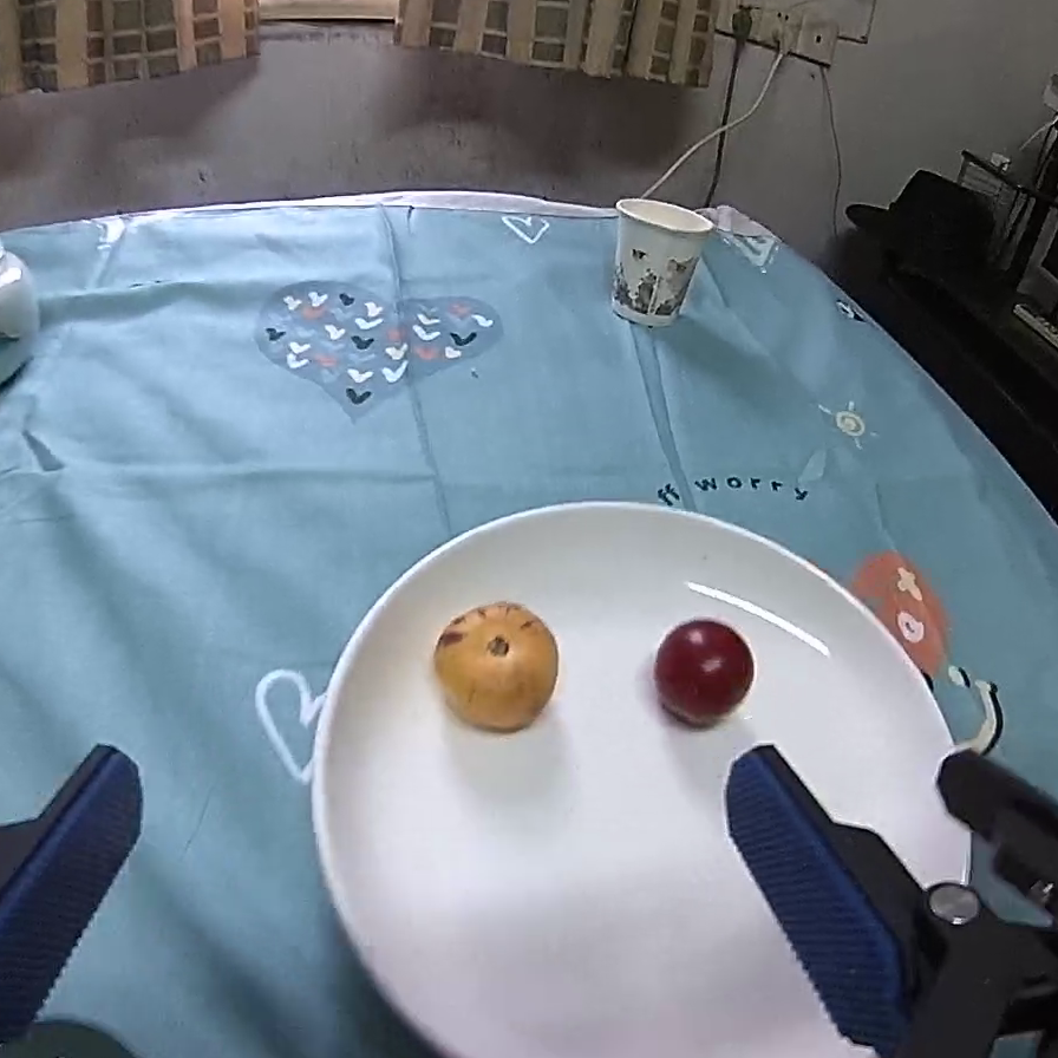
Q1. With only rightward moves allowed in the camera's view, which of the yellow fruit at (x=497, y=665) or the red fruit at (x=705, y=671) should be moved to close the gap between them?
A1. the yellow fruit

Q2. Measuring x from the photo's centre, increasing to the right, is the red fruit at (x=705, y=671)'s horizontal error negative or positive?
A2. positive

